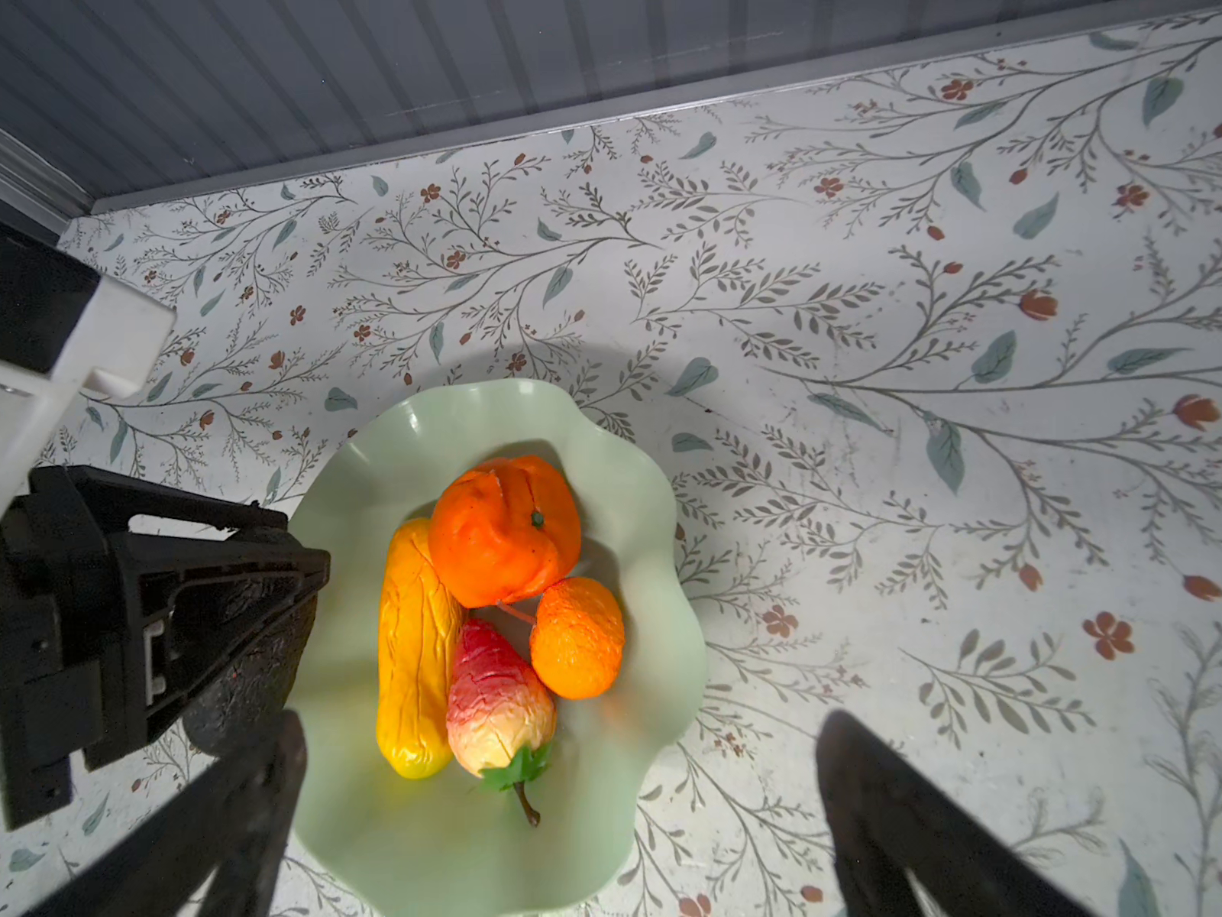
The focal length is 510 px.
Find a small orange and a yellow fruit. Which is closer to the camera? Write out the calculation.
Small orange: pixel (576, 644), depth ≈ 22.9 cm
Yellow fruit: pixel (423, 616), depth ≈ 26.3 cm
Depths: 22.9 < 26.3
Closer to the camera: small orange
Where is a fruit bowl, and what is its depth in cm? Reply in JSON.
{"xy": [433, 845], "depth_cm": 24.2}
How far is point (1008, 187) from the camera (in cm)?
28.5
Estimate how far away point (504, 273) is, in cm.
37.5
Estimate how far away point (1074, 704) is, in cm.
21.1
